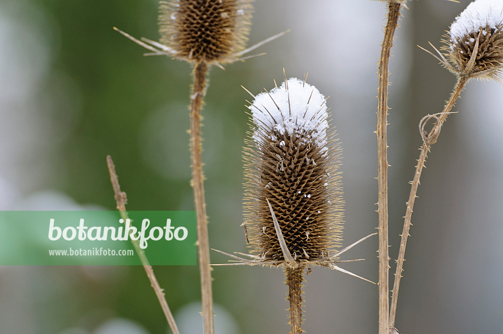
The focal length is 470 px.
Query: Distance of the spot at pixel (277, 131) relative to the white snow patch seen at (292, 111) (centimetres)?
Result: 0.9 centimetres
Query: Distance of the spot at pixel (179, 52) relative to the spot at pixel (315, 138)?
Options: 2.4 centimetres | 3.9 centimetres | 6.3 centimetres
Result: 6.3 centimetres
Query: I need to know: is the white snow patch seen at (292, 111) over 11 centimetres from the camera?
Options: Yes | No
Result: Yes
Query: Tell me whether the spot at pixel (277, 131) is closer to the camera than the spot at pixel (179, 52).
Options: Yes | No
Result: No
Query: Please tell me the depth of the spot at pixel (315, 138) as seen from the camera.
Options: 40.0 centimetres | 26.7 centimetres | 59.9 centimetres | 17.8 centimetres
Result: 17.8 centimetres
Query: is the spot at pixel (461, 67) closer than 12 centimetres to the camera
Options: No | Yes
Result: No
